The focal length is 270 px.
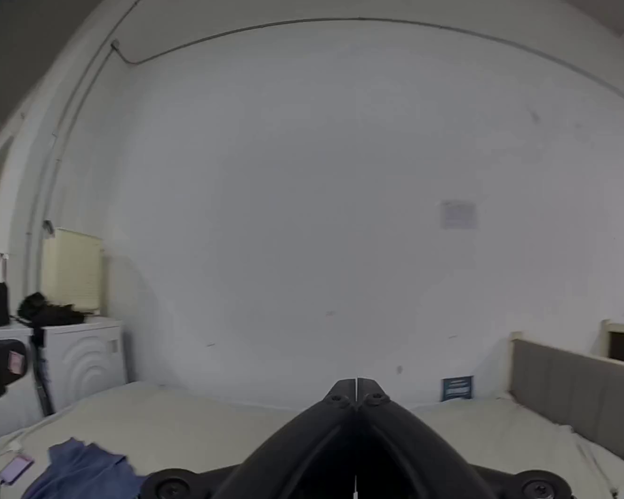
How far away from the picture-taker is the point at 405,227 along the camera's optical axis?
4.127 feet

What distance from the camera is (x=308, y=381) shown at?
48.84 inches

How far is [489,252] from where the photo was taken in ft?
3.69

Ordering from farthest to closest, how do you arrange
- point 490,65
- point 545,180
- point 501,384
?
point 490,65, point 545,180, point 501,384

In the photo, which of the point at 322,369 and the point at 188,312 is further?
the point at 188,312

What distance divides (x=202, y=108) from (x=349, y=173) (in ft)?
4.29

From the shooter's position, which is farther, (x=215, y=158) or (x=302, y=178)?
(x=215, y=158)

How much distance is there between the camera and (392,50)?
1.49 meters

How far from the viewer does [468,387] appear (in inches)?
40.35

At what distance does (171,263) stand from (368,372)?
1353 millimetres

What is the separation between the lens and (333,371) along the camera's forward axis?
1218 mm

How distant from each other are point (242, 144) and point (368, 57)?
1035 millimetres

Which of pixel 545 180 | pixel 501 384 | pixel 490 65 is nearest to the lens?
pixel 501 384

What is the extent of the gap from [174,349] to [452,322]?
5.307ft

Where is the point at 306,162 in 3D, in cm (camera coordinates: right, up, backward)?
(-4.0, 48.8, -146.3)

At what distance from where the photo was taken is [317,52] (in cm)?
163.0

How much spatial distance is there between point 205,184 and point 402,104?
1303 millimetres

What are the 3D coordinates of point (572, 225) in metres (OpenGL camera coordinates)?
(1.440, 0.171, -1.005)

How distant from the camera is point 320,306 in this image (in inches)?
51.00

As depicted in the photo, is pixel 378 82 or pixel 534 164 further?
pixel 378 82

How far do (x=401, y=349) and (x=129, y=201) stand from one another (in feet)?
7.20

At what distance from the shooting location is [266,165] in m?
1.53

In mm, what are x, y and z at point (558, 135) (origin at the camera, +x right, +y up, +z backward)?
(1522, 788, -1102)
